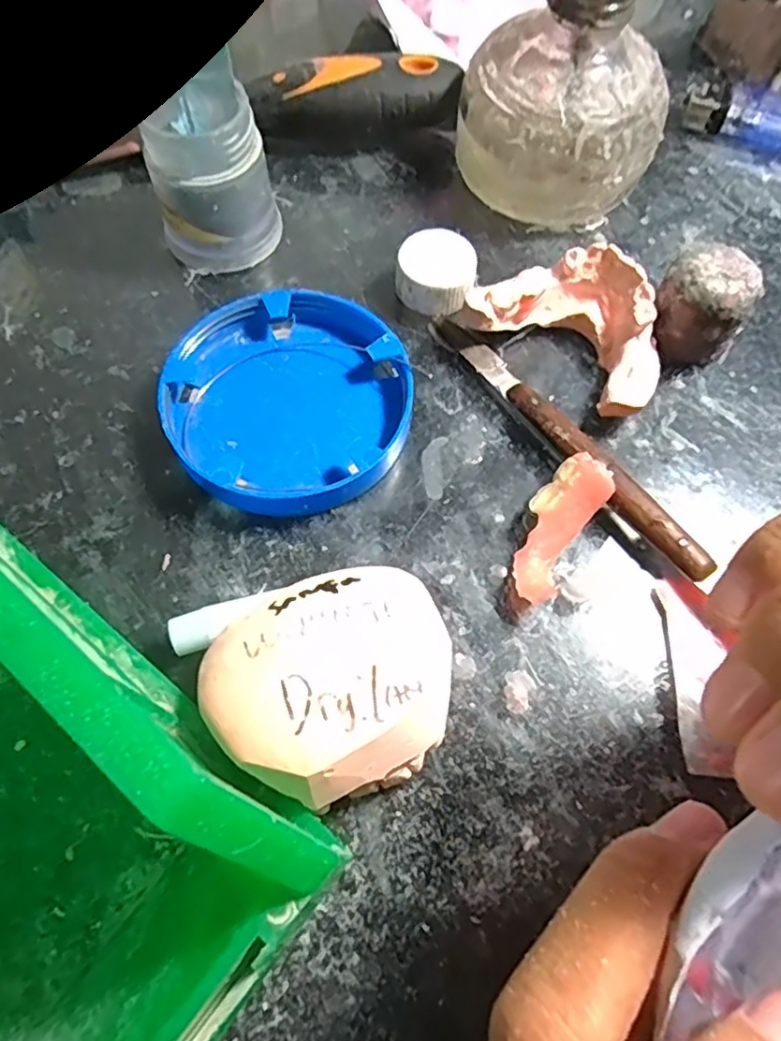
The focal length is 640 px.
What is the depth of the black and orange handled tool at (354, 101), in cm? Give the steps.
Edge pixels: (248, 97), (460, 90)
Actual size across the view ≈ 8.8 cm
Size in the image = sqrt((460 - 248)^2 + (97 - 90)^2) = 212 px
Depth = focal length * actual size / size in the image = 640 * 8.8 / 212 = 26.6 cm
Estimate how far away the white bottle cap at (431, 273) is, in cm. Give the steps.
Edge pixels: (436, 228), (436, 318)
Actual size across the view ≈ 3.3 cm
Size in the image = 318 - 228 = 90 px
Depth = focal length * actual size / size in the image = 640 * 3.3 / 90 = 23.5 cm
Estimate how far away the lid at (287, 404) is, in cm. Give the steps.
Edge pixels: (157, 402), (413, 402)
Actual size across the view ≈ 8.5 cm
Size in the image = 413 - 157 = 256 px
Depth = focal length * actual size / size in the image = 640 * 8.5 / 256 = 21.2 cm
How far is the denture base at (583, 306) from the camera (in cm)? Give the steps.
Edge pixels: (469, 290), (648, 404)
Actual size across the view ≈ 7.2 cm
Size in the image = sqrt((648 - 469)^2 + (404 - 290)^2) = 212 px
Depth = focal length * actual size / size in the image = 640 * 7.2 / 212 = 21.7 cm
